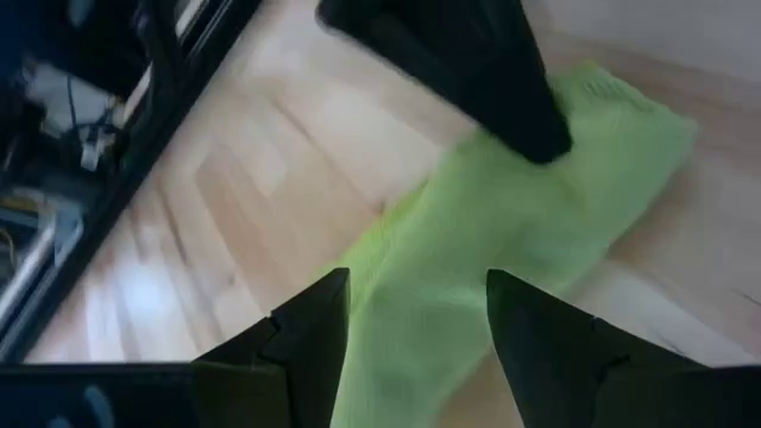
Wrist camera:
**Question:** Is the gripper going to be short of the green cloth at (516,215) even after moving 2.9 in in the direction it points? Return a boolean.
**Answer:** false

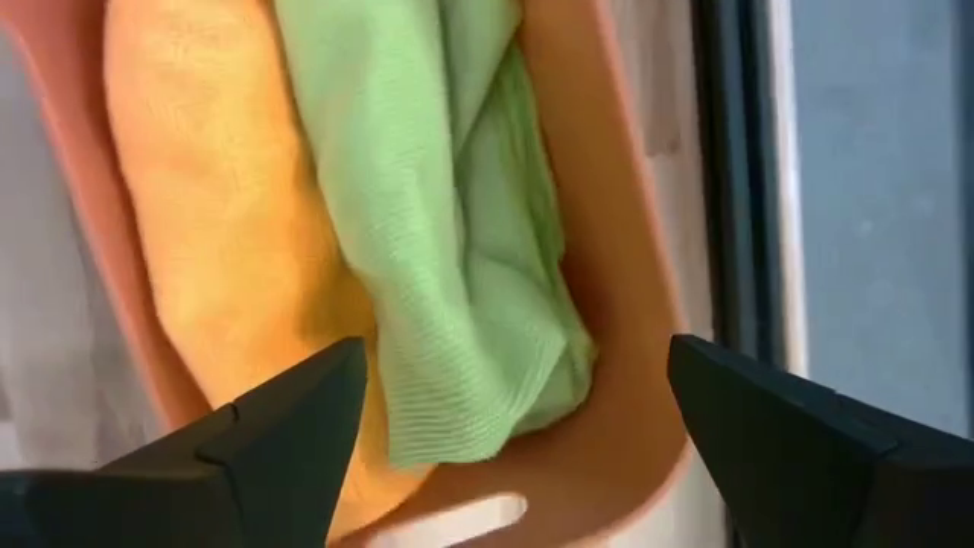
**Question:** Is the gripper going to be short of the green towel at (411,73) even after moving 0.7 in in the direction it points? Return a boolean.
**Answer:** true

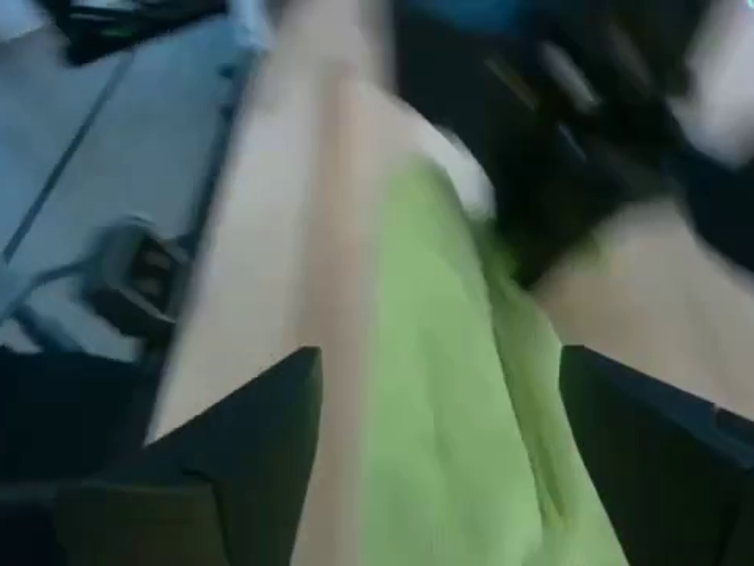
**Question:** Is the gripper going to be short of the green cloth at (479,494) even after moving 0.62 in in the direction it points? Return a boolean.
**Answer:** true

